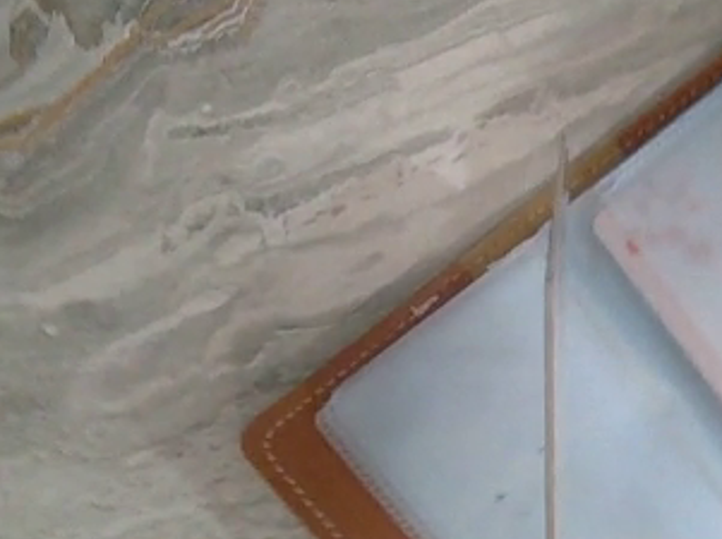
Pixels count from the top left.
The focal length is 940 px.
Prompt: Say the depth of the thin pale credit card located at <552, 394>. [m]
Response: about 0.19 metres

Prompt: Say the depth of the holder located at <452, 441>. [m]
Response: about 0.19 metres

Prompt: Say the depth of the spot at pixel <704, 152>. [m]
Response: about 0.19 metres

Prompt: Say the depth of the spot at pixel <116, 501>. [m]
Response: about 0.20 metres

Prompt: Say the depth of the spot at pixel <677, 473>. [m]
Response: about 0.19 metres

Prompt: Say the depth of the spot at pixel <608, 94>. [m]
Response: about 0.20 metres

